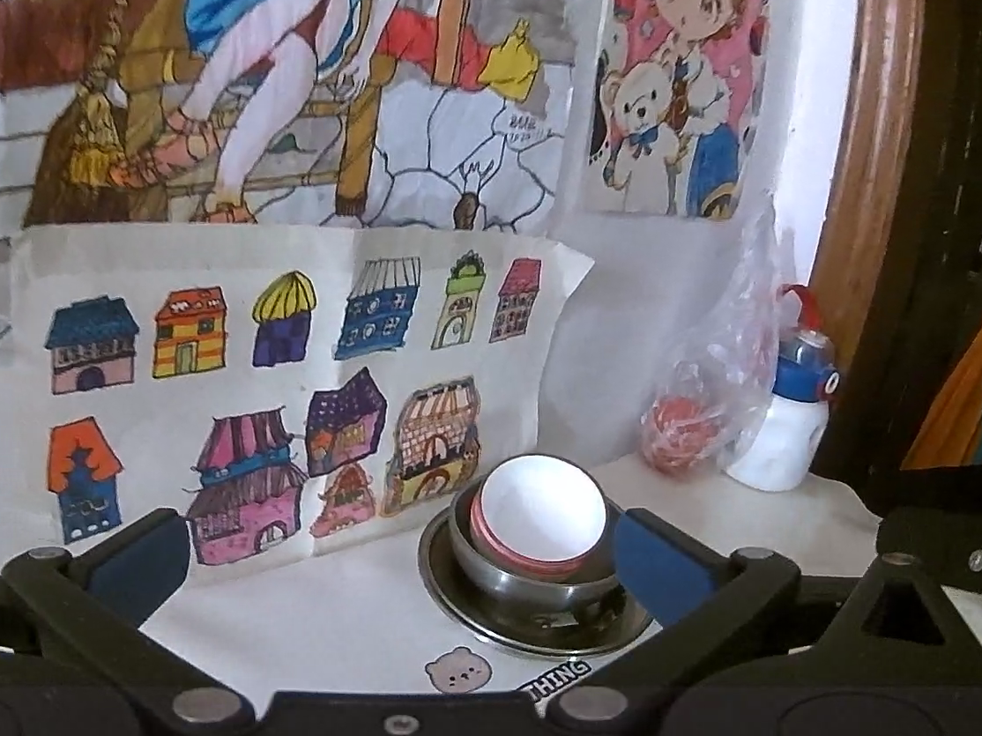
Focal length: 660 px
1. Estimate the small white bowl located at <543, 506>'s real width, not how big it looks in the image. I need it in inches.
Around 3.3 in across.
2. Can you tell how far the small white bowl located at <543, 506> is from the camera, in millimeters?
It's 414 mm away.
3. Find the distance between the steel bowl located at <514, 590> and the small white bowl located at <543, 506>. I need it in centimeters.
My estimate is 6.7 cm.
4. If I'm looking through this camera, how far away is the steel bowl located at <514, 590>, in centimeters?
36.7 cm.
